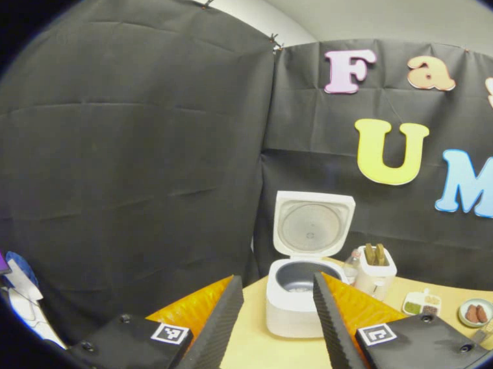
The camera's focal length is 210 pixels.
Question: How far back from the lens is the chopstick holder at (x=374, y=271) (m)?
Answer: 0.546

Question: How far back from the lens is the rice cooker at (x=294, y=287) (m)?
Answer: 0.655

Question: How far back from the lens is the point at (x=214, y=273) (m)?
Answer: 1.093

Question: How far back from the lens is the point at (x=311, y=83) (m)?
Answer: 1.046

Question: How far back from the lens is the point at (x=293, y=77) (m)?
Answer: 1.123

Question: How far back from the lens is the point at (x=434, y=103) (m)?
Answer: 0.586

